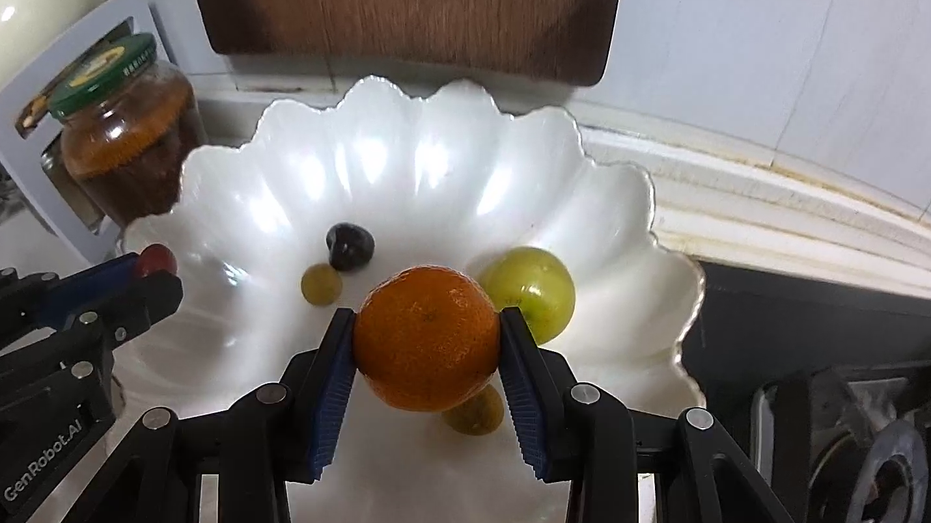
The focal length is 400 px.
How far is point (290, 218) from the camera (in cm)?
24.7
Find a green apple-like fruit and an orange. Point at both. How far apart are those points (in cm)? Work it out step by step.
Green apple-like fruit: at (527, 277), depth ≈ 17.0 cm
Orange: at (426, 335), depth ≈ 10.1 cm
Difference in the image plane ≈ 4.4 cm
Depth difference = 17.0 - 10.1 = 6.9 cm
Distance = sqrt(difference in the image plane^2 + depth difference^2) = sqrt(4.4^2 + 6.9^2) = 8.2 cm
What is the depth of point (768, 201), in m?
0.22
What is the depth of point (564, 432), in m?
0.07
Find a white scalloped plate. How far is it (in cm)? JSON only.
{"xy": [419, 514], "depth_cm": 13.8}
